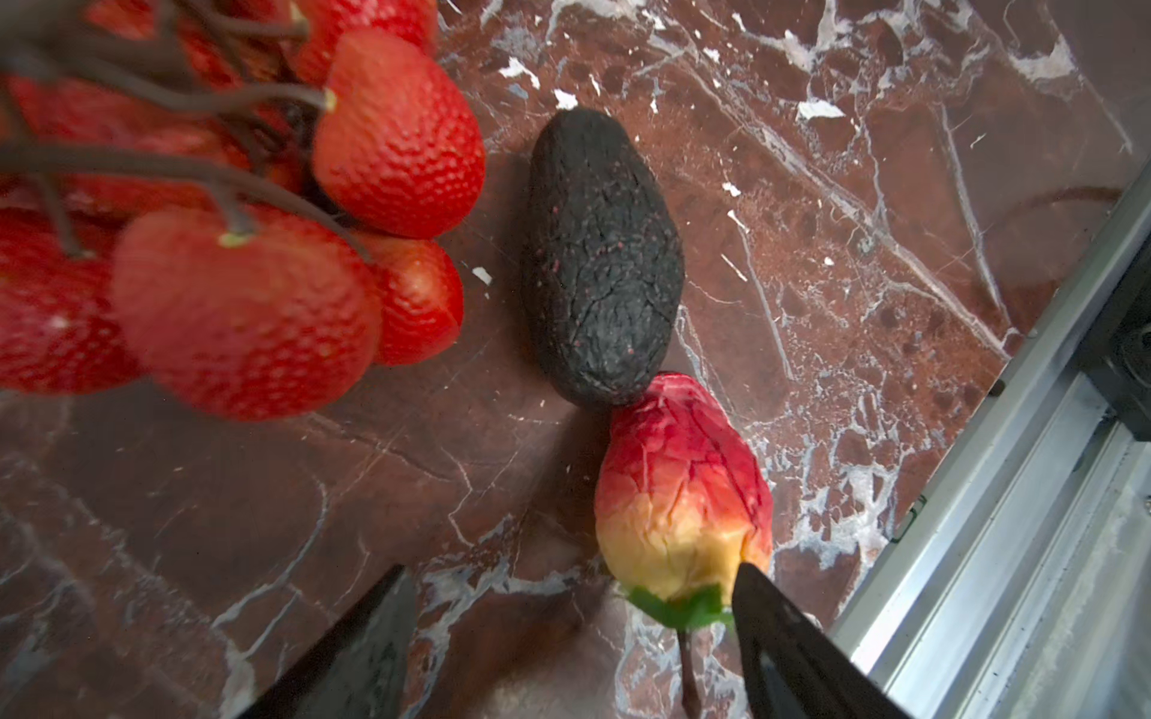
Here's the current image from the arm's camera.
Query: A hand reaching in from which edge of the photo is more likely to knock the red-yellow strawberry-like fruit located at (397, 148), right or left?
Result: Left
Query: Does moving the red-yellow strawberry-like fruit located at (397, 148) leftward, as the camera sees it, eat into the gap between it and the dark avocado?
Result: No
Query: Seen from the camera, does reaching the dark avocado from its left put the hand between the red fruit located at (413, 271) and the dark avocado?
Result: Yes
